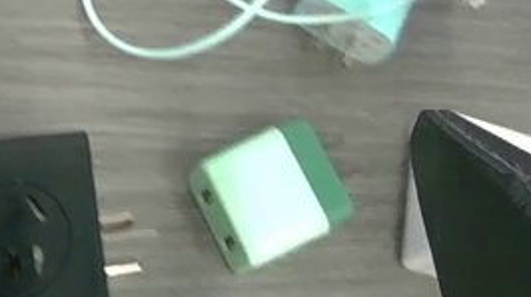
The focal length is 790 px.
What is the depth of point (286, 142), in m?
0.281
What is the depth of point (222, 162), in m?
0.274
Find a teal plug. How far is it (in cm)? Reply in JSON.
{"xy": [270, 194], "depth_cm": 27.1}
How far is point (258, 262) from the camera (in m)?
0.263
